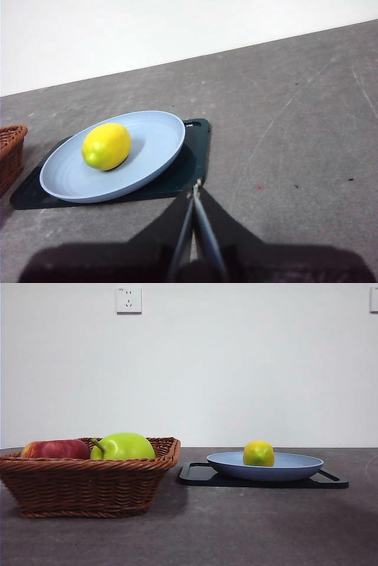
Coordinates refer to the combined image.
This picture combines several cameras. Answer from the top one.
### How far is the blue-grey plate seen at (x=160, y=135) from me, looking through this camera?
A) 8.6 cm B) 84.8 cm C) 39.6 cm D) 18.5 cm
C

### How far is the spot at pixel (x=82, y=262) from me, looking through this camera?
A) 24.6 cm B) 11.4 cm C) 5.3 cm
C

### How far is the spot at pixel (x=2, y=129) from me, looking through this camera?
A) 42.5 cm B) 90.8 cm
A

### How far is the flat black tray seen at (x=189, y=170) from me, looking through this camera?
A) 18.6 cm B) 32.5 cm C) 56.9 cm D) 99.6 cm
B

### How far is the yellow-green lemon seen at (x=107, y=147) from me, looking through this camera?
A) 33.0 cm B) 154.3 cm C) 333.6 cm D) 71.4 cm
A

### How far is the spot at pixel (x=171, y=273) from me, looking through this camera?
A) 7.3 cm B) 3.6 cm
A

